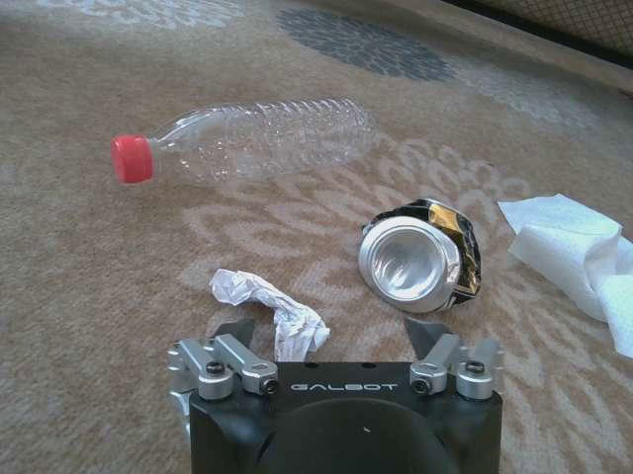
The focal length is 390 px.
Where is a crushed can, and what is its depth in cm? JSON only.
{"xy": [415, 262], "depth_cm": 24.7}
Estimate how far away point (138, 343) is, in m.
0.201
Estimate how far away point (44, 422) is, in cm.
16.5
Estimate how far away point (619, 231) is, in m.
0.327
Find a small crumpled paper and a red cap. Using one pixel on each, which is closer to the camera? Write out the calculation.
Small crumpled paper: pixel (262, 296), depth ~ 23.0 cm
Red cap: pixel (133, 159), depth ~ 25.4 cm
Depths: 23.0 < 25.4
Closer to the camera: small crumpled paper
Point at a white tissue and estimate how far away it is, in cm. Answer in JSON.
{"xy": [574, 257], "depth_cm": 31.3}
